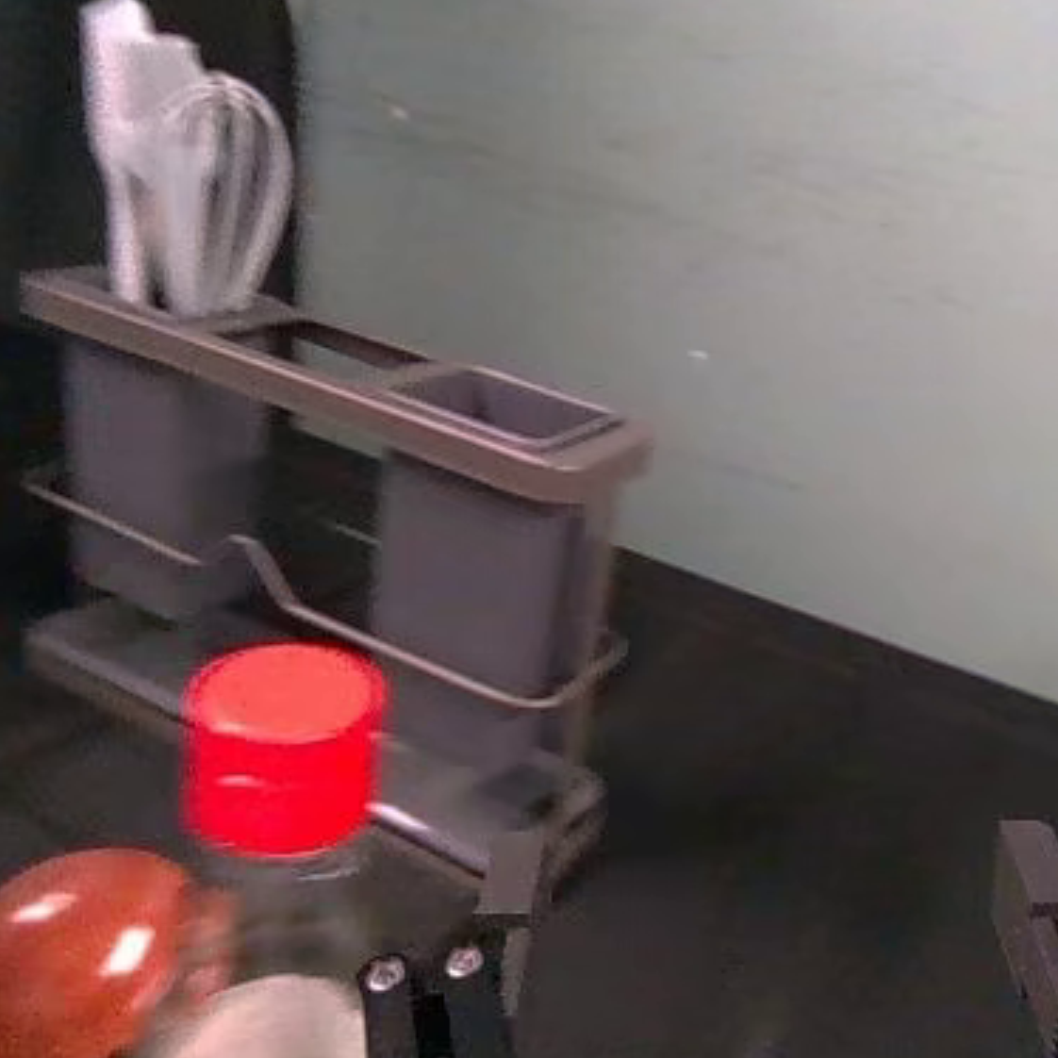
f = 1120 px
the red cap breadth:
2.9 centimeters
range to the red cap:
17.3 centimeters
